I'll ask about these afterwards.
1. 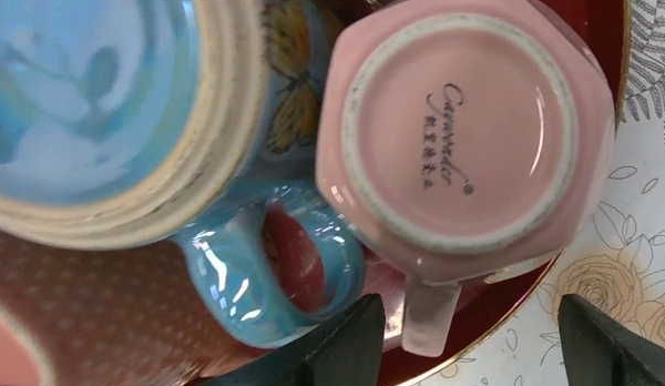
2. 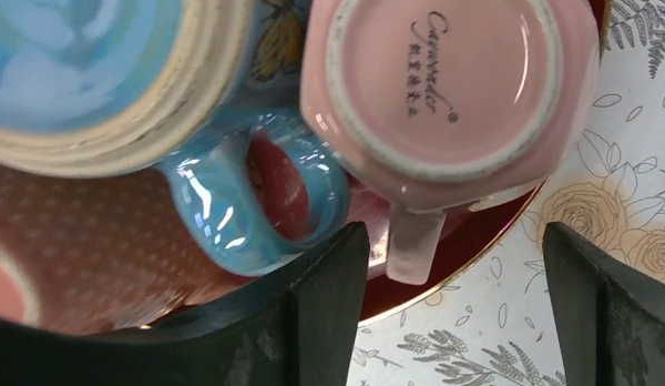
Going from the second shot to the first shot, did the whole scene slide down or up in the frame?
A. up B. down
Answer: B. down
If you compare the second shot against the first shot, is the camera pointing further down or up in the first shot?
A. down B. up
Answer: B. up
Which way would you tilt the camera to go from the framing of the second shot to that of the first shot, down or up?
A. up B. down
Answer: A. up
